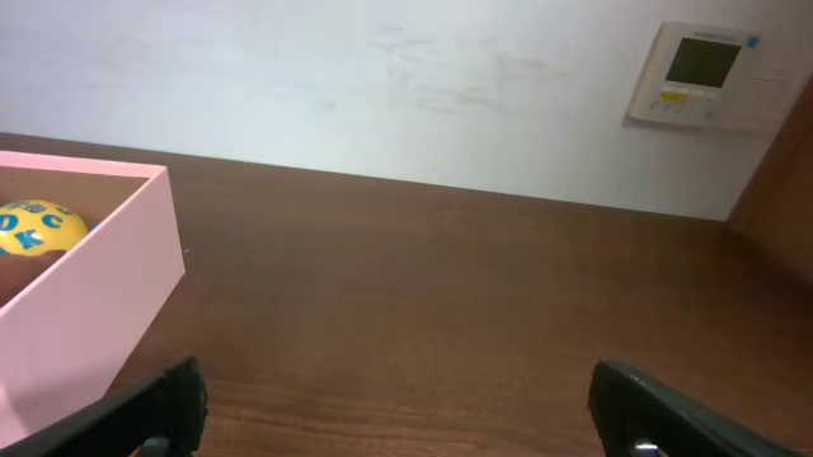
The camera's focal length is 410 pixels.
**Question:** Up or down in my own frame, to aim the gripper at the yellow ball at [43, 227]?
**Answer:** Down.

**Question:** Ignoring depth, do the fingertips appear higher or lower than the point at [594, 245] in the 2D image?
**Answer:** Lower.

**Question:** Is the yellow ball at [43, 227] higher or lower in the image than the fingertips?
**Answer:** Higher.

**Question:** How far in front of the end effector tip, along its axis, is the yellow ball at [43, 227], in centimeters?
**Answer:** 18.9 centimeters.

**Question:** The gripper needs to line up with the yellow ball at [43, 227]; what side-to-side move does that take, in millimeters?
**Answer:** Left: 255 millimeters.

